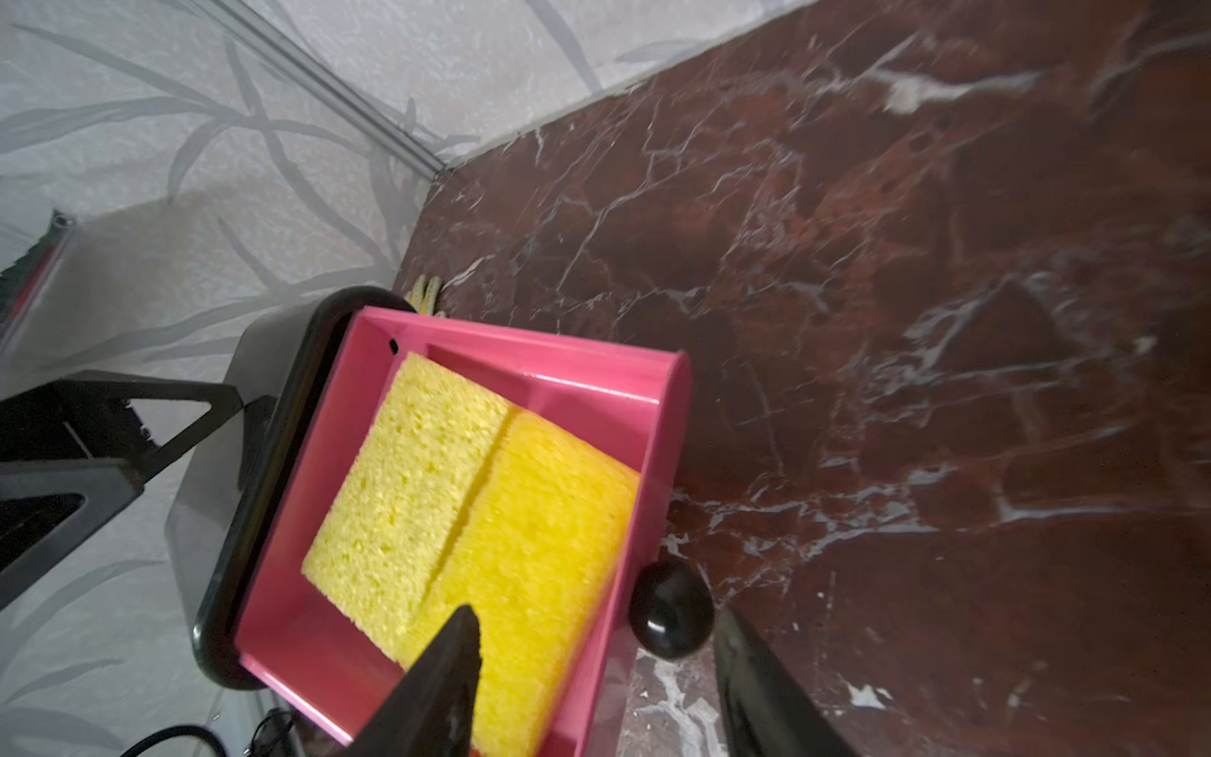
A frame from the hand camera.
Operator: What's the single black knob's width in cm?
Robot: 2.9
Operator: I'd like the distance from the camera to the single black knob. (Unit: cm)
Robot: 14.0
